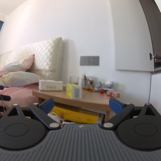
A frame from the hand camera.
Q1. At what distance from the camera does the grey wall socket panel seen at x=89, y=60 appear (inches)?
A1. The depth is 31.0 in.

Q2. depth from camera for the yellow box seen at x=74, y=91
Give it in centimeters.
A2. Estimated at 34.3 cm.

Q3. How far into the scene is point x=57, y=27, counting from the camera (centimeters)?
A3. The depth is 90.9 cm.

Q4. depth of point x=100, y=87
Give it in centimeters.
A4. Looks like 67.0 cm.

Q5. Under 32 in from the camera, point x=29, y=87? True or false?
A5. True.

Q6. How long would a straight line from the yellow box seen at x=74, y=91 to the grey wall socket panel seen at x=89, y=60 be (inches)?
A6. Best guess: 19.9 in.

